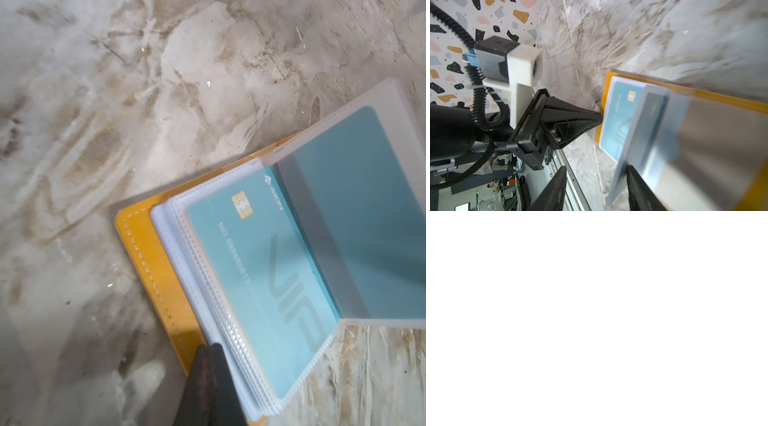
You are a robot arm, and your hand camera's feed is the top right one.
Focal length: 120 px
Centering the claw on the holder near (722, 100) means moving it 9.1 centimetres to the right and 5.2 centimetres up.
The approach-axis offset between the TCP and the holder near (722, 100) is 1.4 centimetres.
